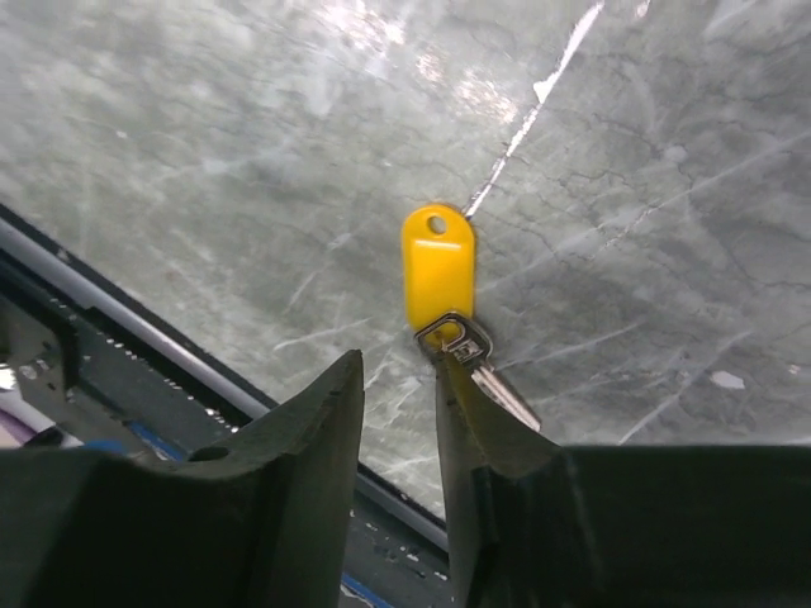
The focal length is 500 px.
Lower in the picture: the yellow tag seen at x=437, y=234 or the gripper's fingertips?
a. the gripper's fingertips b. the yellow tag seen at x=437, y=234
a
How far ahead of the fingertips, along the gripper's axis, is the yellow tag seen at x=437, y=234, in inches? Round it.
1 inch
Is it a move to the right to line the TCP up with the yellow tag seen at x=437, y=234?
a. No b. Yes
b
